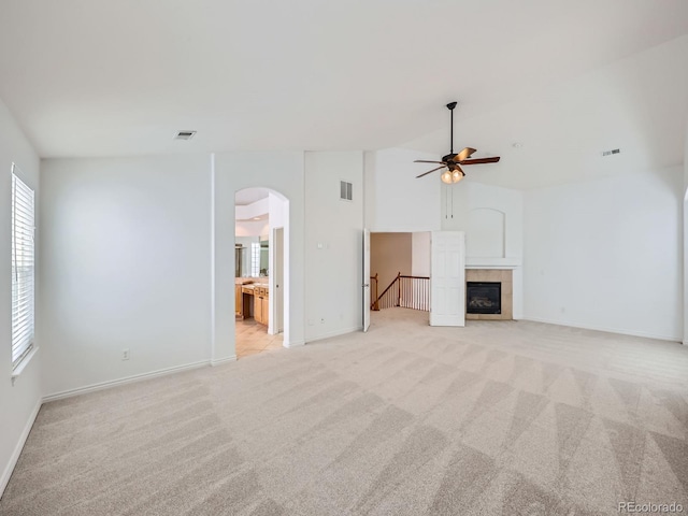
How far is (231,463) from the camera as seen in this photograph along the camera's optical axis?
2.39 metres

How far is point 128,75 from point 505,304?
26.4ft

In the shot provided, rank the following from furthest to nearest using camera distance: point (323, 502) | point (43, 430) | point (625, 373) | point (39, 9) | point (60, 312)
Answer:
point (625, 373) → point (60, 312) → point (43, 430) → point (323, 502) → point (39, 9)

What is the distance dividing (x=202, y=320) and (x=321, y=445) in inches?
105

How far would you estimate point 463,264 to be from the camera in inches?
281

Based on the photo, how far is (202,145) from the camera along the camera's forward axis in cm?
400

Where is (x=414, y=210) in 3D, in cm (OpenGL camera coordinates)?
(157, 106, -707)

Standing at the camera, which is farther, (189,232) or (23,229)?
(189,232)

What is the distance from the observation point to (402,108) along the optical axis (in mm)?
3916

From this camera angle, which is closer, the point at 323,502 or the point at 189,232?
the point at 323,502

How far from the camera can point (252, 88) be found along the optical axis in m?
2.67

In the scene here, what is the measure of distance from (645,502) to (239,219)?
8999mm

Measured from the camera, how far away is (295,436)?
2736 mm

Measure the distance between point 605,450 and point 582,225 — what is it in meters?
5.71

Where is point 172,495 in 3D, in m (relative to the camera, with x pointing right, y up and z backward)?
(-1.12, -1.55, -2.08)

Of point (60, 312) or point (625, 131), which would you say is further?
point (625, 131)

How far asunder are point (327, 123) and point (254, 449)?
3616mm

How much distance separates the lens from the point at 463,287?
7078 millimetres

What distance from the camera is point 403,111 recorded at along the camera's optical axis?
13.3ft

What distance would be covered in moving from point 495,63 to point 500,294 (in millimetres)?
5894

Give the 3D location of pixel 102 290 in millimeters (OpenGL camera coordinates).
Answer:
(-2838, -386, -3734)

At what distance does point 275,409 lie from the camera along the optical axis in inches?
128

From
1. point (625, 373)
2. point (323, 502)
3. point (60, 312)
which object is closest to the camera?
point (323, 502)
